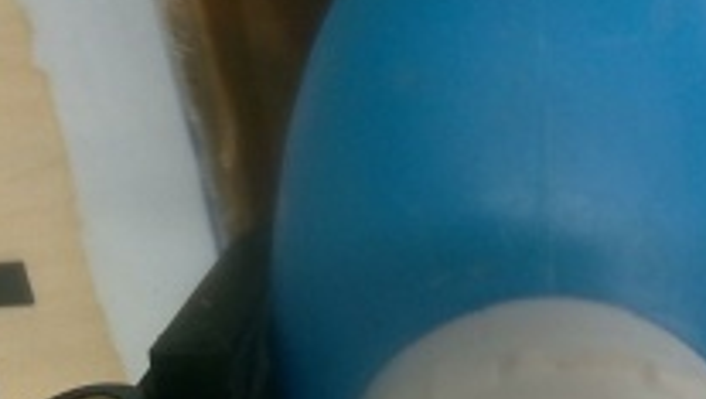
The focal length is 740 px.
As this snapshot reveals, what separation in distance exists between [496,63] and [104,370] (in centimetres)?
32.3

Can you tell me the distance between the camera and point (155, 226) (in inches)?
12.63

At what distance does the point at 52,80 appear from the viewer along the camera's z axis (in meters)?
0.311

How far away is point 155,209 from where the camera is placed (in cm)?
31.9

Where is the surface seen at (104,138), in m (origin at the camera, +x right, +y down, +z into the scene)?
(-0.100, -0.025, 0.314)

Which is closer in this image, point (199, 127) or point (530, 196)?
point (530, 196)

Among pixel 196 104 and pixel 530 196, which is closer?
pixel 530 196

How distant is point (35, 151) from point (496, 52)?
29.4 cm

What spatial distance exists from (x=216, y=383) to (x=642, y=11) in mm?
57

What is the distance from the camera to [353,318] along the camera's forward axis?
0.243 feet

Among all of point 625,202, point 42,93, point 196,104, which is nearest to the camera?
point 625,202

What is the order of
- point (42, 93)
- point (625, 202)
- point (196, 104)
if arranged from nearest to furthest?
point (625, 202)
point (196, 104)
point (42, 93)

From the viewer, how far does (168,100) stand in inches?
11.91

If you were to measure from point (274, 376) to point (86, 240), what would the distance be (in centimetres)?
26.9

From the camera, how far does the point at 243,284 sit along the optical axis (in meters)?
0.087

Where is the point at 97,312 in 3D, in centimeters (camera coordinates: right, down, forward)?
(-11.4, 5.1, 34.7)

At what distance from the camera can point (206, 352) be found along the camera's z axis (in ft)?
0.237

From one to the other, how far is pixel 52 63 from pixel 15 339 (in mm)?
136

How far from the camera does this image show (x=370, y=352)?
0.238 feet

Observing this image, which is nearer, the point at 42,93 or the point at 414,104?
the point at 414,104

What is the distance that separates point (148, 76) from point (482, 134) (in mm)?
251

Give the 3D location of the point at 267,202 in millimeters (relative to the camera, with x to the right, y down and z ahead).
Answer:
(-14, 1, 130)

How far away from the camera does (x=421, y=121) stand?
0.243 ft
